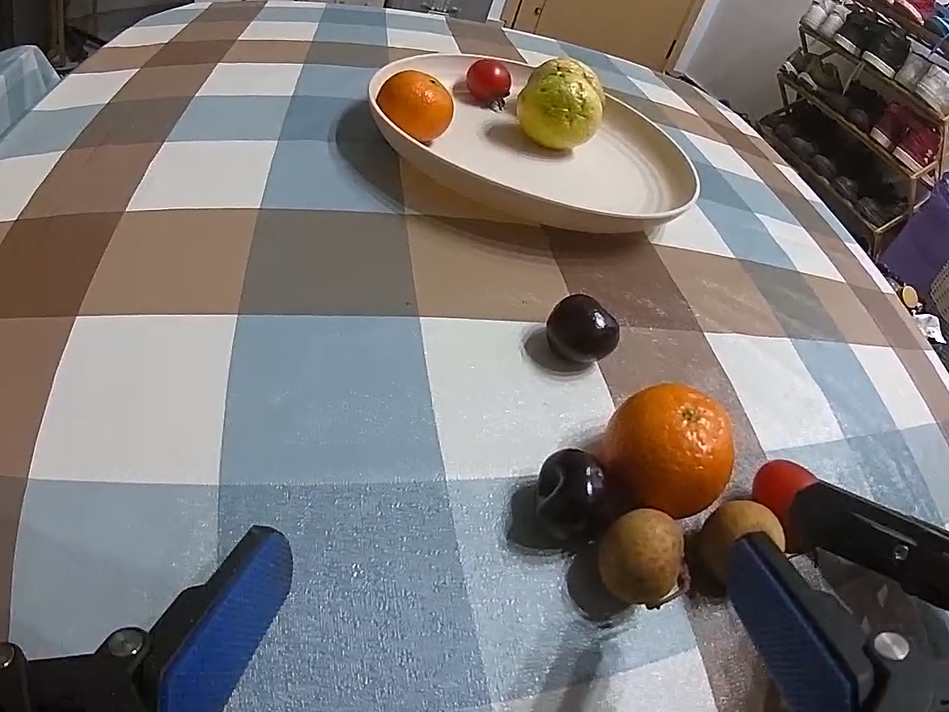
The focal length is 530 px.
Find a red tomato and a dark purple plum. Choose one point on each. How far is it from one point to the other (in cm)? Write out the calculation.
Red tomato: pixel (489, 77), depth ≈ 30.5 cm
Dark purple plum: pixel (582, 341), depth ≈ 18.4 cm
Gap across the image ≈ 19.0 cm
Depth gap = 30.5 - 18.4 = 12.1 cm
Straight-line distance = sqrt(gap across the image^2 + depth gap^2) = sqrt(19.0^2 + 12.1^2) = 22.5 cm
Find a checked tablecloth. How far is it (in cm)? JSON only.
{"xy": [98, 324], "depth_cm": 14.3}
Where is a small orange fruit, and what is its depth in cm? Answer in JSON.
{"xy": [421, 103], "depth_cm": 23.6}
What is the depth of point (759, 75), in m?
1.879
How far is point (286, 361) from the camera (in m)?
0.160
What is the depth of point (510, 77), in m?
0.312
